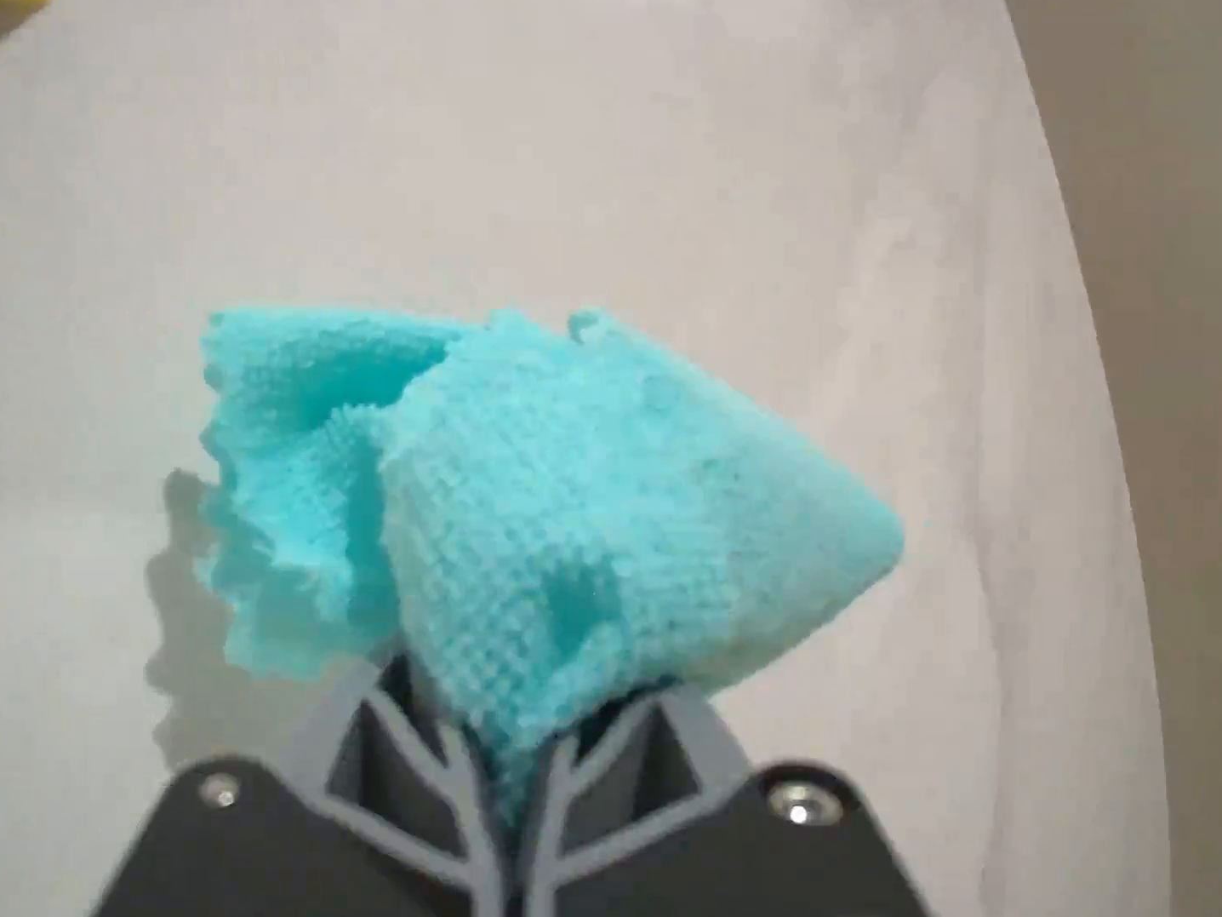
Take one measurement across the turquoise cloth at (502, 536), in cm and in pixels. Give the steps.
Physical span ≈ 8.3 cm
Opposite edges: (203, 359), (743, 680)
Apparent span = √((743 − 203)² + (680 − 359)²) = 628 px
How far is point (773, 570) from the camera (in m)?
0.10
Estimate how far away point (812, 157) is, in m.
0.33
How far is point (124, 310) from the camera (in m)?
0.14
